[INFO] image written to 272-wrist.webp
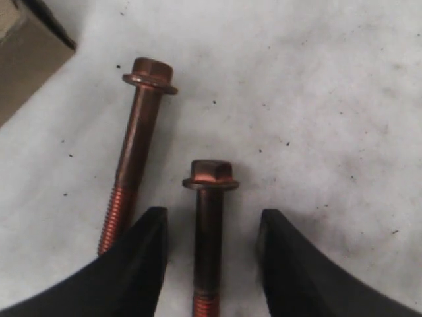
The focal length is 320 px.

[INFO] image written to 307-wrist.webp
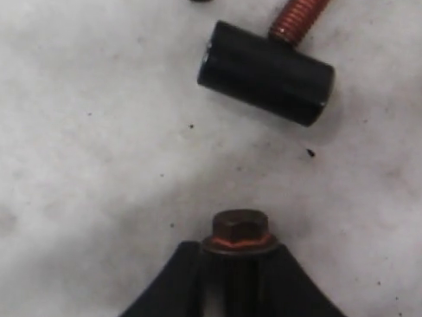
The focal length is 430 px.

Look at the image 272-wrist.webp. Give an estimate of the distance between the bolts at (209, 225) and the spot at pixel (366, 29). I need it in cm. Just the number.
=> 9.7
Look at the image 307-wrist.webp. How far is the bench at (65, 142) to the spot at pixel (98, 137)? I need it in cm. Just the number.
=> 0.9
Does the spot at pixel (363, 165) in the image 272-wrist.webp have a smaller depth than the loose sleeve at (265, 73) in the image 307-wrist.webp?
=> nope
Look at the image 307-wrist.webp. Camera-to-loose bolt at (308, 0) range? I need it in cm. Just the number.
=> 11.1
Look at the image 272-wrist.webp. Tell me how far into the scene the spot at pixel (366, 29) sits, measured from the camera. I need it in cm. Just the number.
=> 12.9
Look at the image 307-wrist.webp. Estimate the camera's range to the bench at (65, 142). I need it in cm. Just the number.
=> 11.7
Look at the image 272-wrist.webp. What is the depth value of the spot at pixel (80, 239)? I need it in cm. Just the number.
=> 12.6
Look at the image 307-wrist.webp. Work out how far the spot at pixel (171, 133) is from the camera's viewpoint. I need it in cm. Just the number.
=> 11.9
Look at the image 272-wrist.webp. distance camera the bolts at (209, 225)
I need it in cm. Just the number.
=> 11.4
